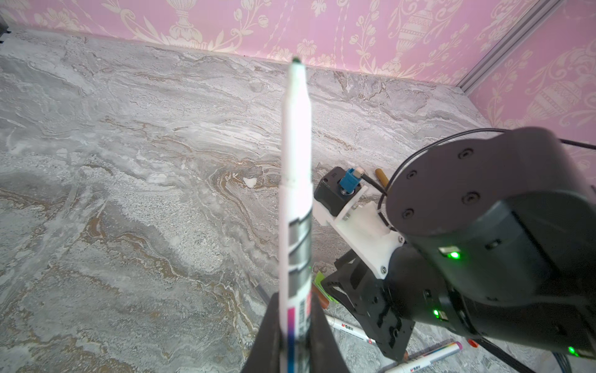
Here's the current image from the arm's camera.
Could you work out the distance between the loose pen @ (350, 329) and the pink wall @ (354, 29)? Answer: Roughly 591 mm.
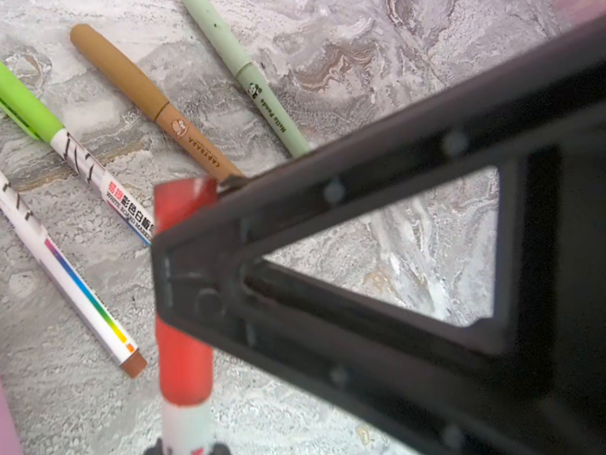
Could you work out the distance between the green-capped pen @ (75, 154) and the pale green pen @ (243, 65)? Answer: Roughly 112 mm.
